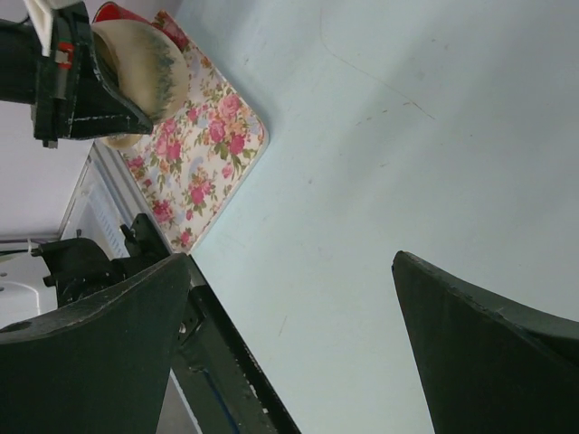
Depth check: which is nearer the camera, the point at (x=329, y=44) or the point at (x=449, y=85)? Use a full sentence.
Between the point at (x=329, y=44) and the point at (x=449, y=85), the lens is nearest to the point at (x=449, y=85).
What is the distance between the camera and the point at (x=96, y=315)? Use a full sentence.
Relative to the camera, the point at (x=96, y=315) sits at a depth of 0.083 metres.
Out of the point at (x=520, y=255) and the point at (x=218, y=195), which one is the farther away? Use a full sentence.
From the camera's viewpoint, the farther of the point at (x=520, y=255) and the point at (x=218, y=195) is the point at (x=218, y=195).
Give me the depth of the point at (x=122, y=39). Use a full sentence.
The depth of the point at (x=122, y=39) is 0.316 metres.
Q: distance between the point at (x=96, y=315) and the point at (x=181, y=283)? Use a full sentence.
As the crow flies, the point at (x=96, y=315) to the point at (x=181, y=283) is 0.055 metres.
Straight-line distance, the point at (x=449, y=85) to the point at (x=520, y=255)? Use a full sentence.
The straight-line distance between the point at (x=449, y=85) and the point at (x=520, y=255) is 0.139 metres.
